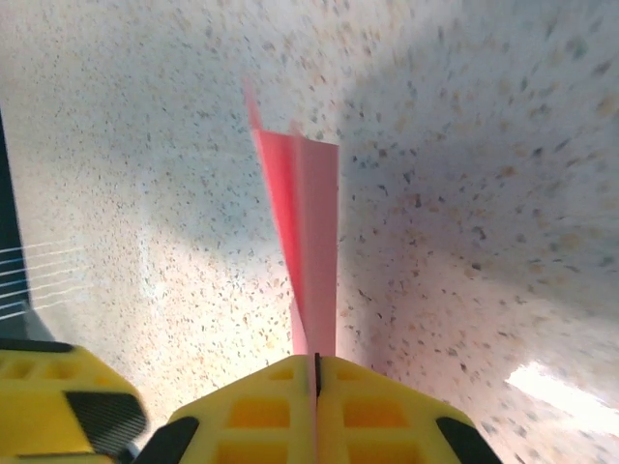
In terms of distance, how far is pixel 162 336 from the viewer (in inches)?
10.94

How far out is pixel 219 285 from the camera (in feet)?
0.70

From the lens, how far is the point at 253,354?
20.4cm

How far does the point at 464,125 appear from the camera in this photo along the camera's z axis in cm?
11.2

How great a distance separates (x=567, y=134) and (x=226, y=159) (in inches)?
5.66

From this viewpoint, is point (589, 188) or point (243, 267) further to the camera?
point (243, 267)

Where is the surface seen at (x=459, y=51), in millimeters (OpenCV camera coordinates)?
(43, -53, 109)

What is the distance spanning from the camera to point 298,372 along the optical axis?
0.261 ft

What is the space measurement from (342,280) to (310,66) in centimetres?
8.5

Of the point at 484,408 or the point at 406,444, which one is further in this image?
the point at 484,408

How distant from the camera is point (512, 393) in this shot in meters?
0.12

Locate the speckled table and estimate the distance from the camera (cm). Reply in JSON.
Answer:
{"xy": [484, 173], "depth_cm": 11.0}

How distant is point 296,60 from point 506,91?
0.08 meters

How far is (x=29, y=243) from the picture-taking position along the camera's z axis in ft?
1.67

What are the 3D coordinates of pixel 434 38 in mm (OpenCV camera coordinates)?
(37, -59, 113)

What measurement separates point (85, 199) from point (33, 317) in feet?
1.24

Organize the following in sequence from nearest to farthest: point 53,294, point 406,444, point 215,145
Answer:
1. point 406,444
2. point 215,145
3. point 53,294

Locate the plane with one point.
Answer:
[310,242]

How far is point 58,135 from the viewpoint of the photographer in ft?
1.16
